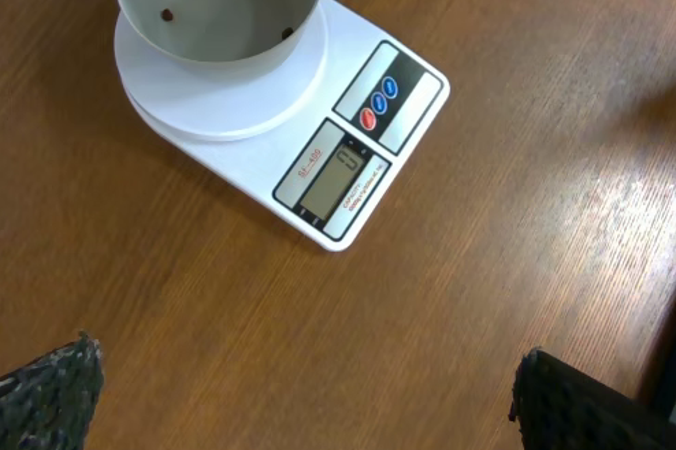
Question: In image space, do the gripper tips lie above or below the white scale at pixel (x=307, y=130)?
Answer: Below.

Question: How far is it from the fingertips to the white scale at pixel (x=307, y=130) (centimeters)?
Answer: About 22.6 centimeters.

